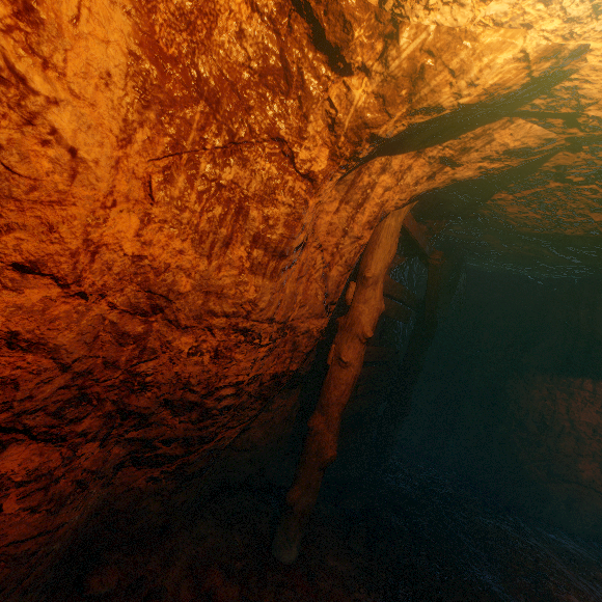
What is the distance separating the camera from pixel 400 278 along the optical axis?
6.66 m

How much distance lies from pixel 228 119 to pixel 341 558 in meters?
4.65

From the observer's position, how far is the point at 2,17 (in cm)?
126

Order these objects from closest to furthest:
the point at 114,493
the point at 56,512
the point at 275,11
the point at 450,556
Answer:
the point at 275,11, the point at 56,512, the point at 114,493, the point at 450,556

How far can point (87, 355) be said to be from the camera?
2098mm

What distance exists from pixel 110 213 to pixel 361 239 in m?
2.29

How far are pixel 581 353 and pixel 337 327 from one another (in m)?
5.55

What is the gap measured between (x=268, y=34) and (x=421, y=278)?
603 centimetres

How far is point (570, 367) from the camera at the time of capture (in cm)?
627

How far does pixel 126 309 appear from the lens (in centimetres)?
220

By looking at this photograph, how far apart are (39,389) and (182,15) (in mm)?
2196

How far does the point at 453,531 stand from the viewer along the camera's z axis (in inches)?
188

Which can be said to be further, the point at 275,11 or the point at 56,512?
the point at 56,512

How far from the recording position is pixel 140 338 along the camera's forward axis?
237 centimetres

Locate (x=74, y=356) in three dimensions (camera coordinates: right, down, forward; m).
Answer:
(-1.36, 0.34, 2.01)

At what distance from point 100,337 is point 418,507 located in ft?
17.5

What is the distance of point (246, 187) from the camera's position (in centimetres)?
248

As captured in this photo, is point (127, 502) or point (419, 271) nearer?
point (127, 502)

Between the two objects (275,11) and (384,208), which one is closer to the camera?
(275,11)

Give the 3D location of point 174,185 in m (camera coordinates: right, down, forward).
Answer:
(-0.81, -0.74, 2.15)

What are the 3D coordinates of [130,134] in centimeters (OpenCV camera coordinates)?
(-92, -90, 183)

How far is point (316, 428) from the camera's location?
3.51 m

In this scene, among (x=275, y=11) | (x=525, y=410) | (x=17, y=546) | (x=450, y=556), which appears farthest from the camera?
(x=525, y=410)
